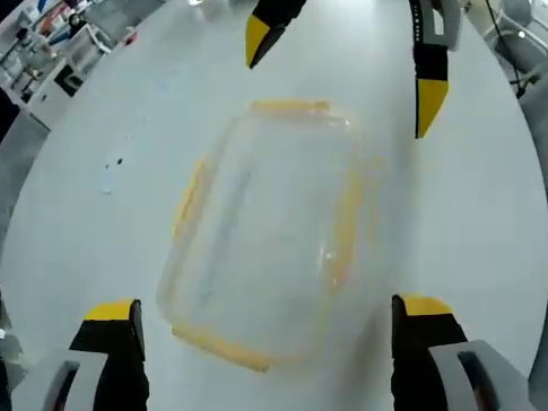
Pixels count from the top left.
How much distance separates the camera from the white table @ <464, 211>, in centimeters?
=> 17.6 centimeters.
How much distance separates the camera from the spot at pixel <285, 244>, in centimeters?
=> 21.2 centimeters.
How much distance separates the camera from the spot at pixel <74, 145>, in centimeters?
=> 42.0 centimeters.
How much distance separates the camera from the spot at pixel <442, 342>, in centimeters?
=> 5.9 centimeters.
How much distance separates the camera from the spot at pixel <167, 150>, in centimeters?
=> 29.9 centimeters.
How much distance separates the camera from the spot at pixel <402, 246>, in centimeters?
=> 18.4 centimeters.
